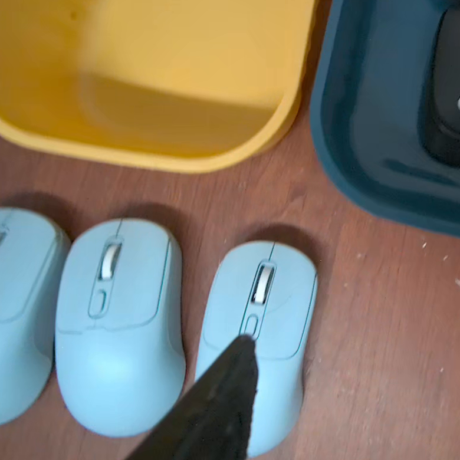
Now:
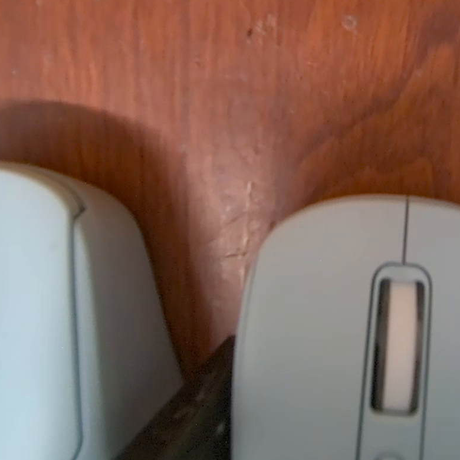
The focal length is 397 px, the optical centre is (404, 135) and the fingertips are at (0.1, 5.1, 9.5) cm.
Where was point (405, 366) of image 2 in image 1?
[263, 290]
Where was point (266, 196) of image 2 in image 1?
[231, 242]
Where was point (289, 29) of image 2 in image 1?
[249, 187]
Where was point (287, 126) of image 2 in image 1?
[243, 220]
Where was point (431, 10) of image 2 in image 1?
[296, 186]
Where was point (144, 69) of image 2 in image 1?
[197, 197]
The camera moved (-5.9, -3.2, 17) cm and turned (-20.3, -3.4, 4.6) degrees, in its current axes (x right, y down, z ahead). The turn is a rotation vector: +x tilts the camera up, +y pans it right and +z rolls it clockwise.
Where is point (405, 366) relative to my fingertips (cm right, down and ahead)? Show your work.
Same point in image 1: (263, 290)
Lens distortion: small
Corrected for the turn = (263, 290) rotated by (20.3, 3.4, -4.6) degrees = (304, 150)
Parallax in y = 150 - 366 = -216 px
Pixels from centre = 150 - 135 = 15 px
Depth = (focal length * move down - pixels from centre * move ahead) / parallax = (397 * (-3.2) - 15 * 17) / (-216) = (-1270.4 - 255) / (-216) = -1525.4 / (-216) = 7.1 cm
Right of the camera ~ 0.0 cm
Down from the camera ~ 3.8 cm
Offset = (right, down, depth) - fingertips = (0.0, 3.8, 7.1) - (0.1, 5.1, 9.5) = (-0.1, -1.3, -2.4) cm
Between the fingers? no
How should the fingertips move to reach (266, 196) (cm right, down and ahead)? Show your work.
Same point in image 1: (231, 242)
Lens distortion: small, but non-square pixels can throw off triangulation
Depth ~ 8.7 cm
Right of the camera = (x - centre x) * depth / focal length = (266 - 404) * 8.7 / 397 = -3.0 cm
Down from the camera = (y - centre y) * depth / focal length = (196 - 135) * 8.7 / 397 = 1.3 cm
Offset = (right, down, depth) - fingertips = (-3.0, 1.3, 8.7) - (0.1, 5.1, 9.5) = (-3.1, -3.8, -0.8) cm
Between the fingers? no
